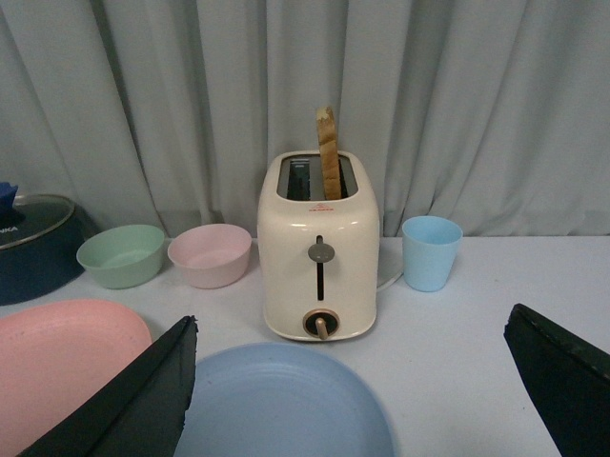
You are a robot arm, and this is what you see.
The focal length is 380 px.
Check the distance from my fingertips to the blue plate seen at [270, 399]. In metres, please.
0.30

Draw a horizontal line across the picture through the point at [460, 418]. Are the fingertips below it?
no

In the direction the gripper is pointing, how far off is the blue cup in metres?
0.31

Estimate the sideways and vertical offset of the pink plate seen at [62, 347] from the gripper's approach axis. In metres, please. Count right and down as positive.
(-0.28, 0.26)

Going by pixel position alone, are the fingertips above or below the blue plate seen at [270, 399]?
above

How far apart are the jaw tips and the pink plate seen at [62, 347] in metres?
0.44

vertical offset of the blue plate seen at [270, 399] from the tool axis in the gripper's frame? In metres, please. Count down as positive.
0.25

